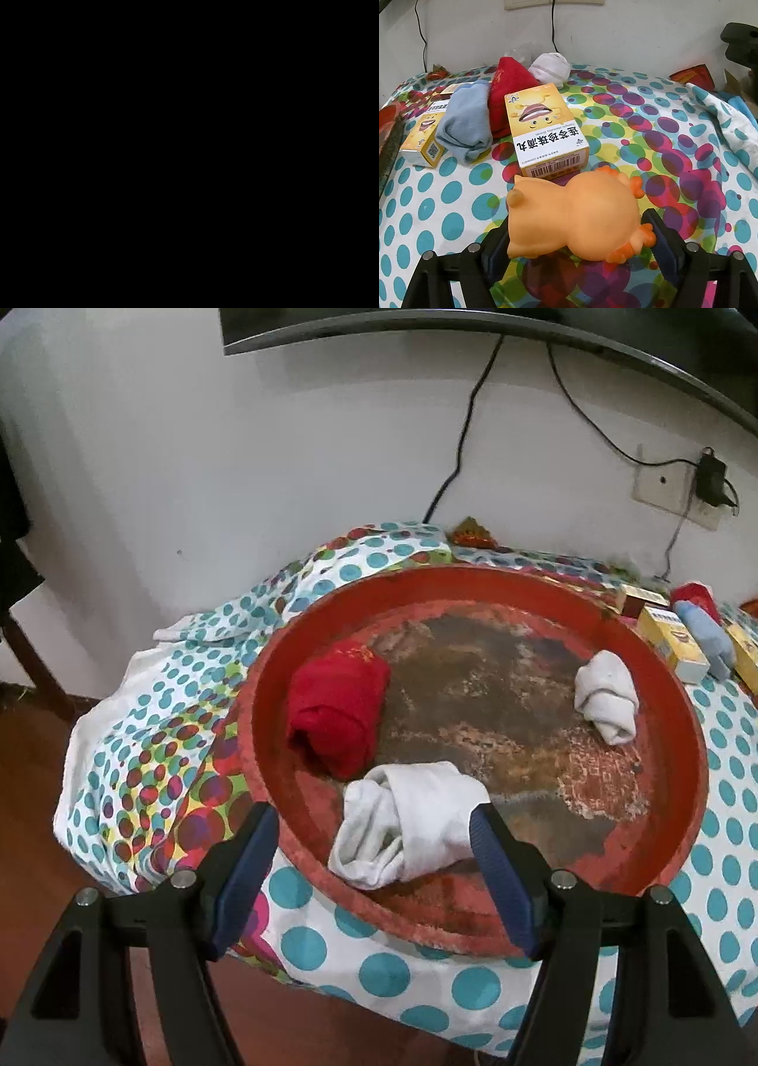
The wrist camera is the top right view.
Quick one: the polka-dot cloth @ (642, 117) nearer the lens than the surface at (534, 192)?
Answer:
nope
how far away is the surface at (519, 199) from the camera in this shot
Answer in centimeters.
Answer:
Around 8.3 centimeters.
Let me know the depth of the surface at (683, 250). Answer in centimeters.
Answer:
6.1 centimeters.
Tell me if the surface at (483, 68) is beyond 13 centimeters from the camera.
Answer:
yep
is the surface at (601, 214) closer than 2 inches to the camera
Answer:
nope
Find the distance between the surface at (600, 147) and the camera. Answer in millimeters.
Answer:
I'd say 160 millimeters.
